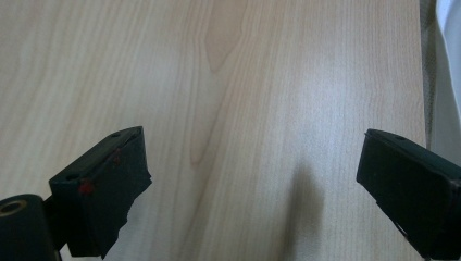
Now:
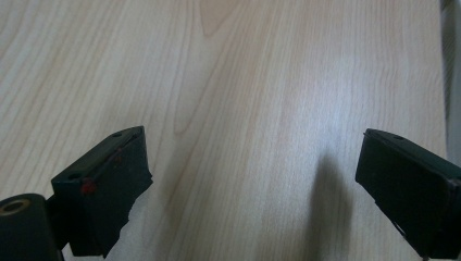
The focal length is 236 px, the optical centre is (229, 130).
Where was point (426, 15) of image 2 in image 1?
[408, 43]
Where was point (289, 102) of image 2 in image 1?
[289, 130]
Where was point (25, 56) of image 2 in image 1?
[53, 97]
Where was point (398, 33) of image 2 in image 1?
[384, 60]
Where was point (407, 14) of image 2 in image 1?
[391, 42]
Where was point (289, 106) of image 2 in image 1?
[290, 133]
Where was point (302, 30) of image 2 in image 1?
[298, 62]
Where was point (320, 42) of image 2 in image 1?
[314, 73]
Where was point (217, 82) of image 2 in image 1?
[225, 114]
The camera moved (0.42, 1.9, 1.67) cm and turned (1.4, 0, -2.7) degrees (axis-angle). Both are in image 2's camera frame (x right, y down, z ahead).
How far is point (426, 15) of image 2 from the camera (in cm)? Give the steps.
Same point in image 1: (408, 43)
Lens distortion: small
With the camera's turn undone = (408, 43) rotated by (-1.4, 0, 2.7) degrees = (410, 58)
Disparity in y = 58 - 15 = 43 px
Pixels from centre = 58 - 130 = -72 px
Depth = (focal length * move down - pixels from centre * move ahead) / disparity = (236 * 1.9 - (-72) * 1.67) / 43 = (448.4 - (-120.24)) / 43 = 568.64 / 43 = 13.2 cm
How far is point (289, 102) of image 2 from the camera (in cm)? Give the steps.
Same point in image 1: (289, 130)
Lens distortion: small
With the camera's turn undone = (289, 130) rotated by (-1.4, 0, 2.7) degrees = (289, 139)
Disparity in y = 139 - 102 = 37 px
Pixels from centre = 139 - 130 = 9 px
Depth = (focal length * move down - pixels from centre * move ahead) / disparity = (236 * 1.9 - 9 * 1.67) / 37 = (448.4 - 15.03) / 37 = 433.37 / 37 = 11.7 cm
